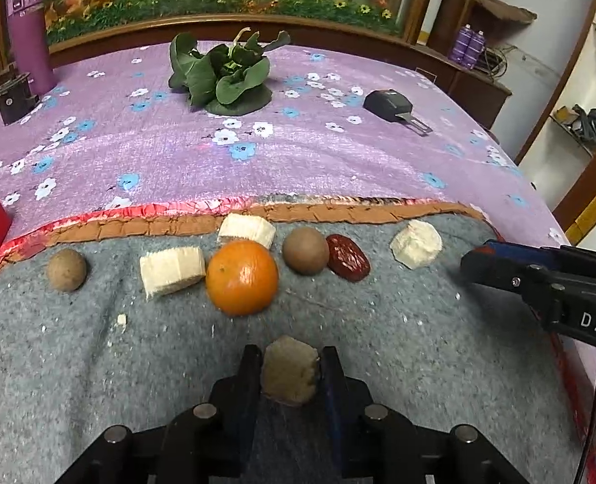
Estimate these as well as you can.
> From the camera, how far is the grey mat at column 50, row 386 in mm? No need to be exact. Use a full sentence.
From the viewpoint of this photo, the grey mat at column 50, row 386 is 93 millimetres away.
> Tell me if the spot at column 439, row 70 is farther away than the spot at column 184, row 107.
yes
> Distance between the tan chunk at column 290, row 371 and the grey mat at column 50, row 386 please
Answer in mm. No need to be exact. Use a full sentence.
The segment joining the tan chunk at column 290, row 371 and the grey mat at column 50, row 386 has a length of 117 millimetres.
> Tell me how much more distant the spot at column 462, row 98 is than the spot at column 312, row 171. Answer in mm. No need to be exact. Use a full sentence.
Relative to the spot at column 312, row 171, the spot at column 462, row 98 is further back by 932 millimetres.
> What's the distance between the spot at column 439, row 70 and the spot at column 364, row 423 in mm? No need to be exact. Use a full sentence.
In the real scene, the spot at column 439, row 70 and the spot at column 364, row 423 are separated by 1461 millimetres, point to point.
> Which is further off, the spot at column 134, row 228 or the tan chunk at column 290, row 371? Use a full sentence.
Of the spot at column 134, row 228 and the tan chunk at column 290, row 371, the one with the larger depth is the spot at column 134, row 228.
> How much is the distance from the spot at column 462, row 98 to the spot at column 134, row 228 in mm? No need to be exact. Use a full sentence.
The 3D distance between the spot at column 462, row 98 and the spot at column 134, row 228 comes to 1493 millimetres.
> Estimate the distance that separates the spot at column 184, row 107 and the spot at column 312, row 171. Answer in mm. No need to be exact. Use a full sentence.
The spot at column 184, row 107 and the spot at column 312, row 171 are 167 millimetres apart.
